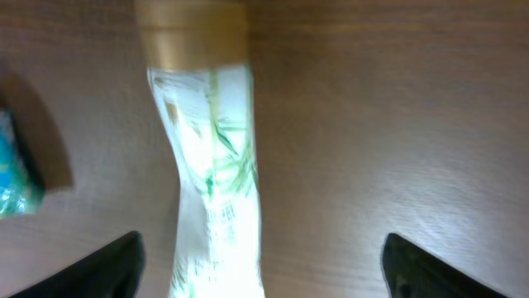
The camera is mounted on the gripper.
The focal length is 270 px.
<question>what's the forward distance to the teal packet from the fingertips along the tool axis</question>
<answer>9.3 centimetres</answer>
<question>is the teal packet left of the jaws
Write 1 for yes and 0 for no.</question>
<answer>1</answer>
